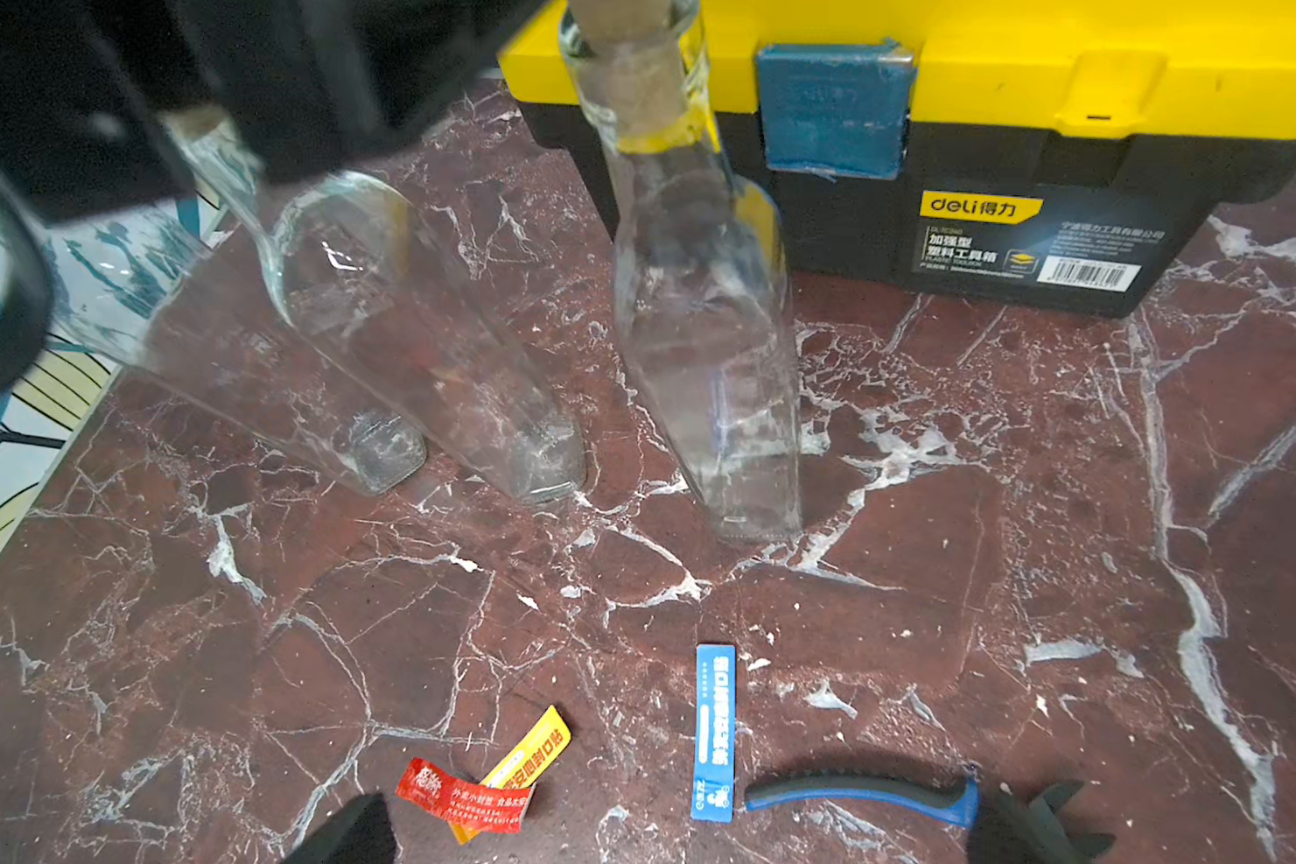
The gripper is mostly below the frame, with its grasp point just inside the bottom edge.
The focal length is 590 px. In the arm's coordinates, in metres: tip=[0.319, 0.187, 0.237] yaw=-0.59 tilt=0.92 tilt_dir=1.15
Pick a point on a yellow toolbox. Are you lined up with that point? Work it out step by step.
Yellow toolbox: pixel (941, 25)
Spot straight below the gripper: (768, 798)
Error right in the picture ≈ 0.092 m
Error up in the picture ≈ 0.256 m
Picture right, in the arm's axes = (cos(yaw), sin(yaw)) = (cos(-0.59), sin(-0.59)) = (0.831, -0.556)
Picture up, in the arm's axes = (-sin(yaw), cos(yaw)) = (0.556, 0.831)
Move = error right * picture right + error up * picture up = 0.092 * (0.831, -0.556) + 0.256 * (0.556, 0.831) = (0.219, 0.162) m
Target = tip + move = (0.319, 0.187) + (0.219, 0.162) = (0.538, 0.349) m
Length of the move = sqrt(0.219^2 + 0.162^2) = 0.272 m
Lined up (within 0.02 m)? 0.272 >= 0.02, so no
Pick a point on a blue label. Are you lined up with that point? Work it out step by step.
Blue label: pixel (713, 729)
Spot straight below the gripper: (768, 798)
Error right in the picture ≈ -0.028 m
Error up in the picture ≈ 0.029 m
Picture right, in the arm's axes = (cos(yaw), sin(yaw)) = (cos(-0.59), sin(-0.59)) = (0.831, -0.556)
Picture up, in the arm's axes = (-sin(yaw), cos(yaw)) = (0.556, 0.831)
Move = error right * picture right + error up * picture up = -0.028 * (0.831, -0.556) + 0.029 * (0.556, 0.831) = (-0.007, 0.040) m
Target = tip + move = (0.319, 0.187) + (-0.007, 0.040) = (0.312, 0.227) m
Length of the move = sqrt((-0.007)^2 + 0.040^2) = 0.041 m
Lined up (within 0.02 m)? 0.041 >= 0.02, so no
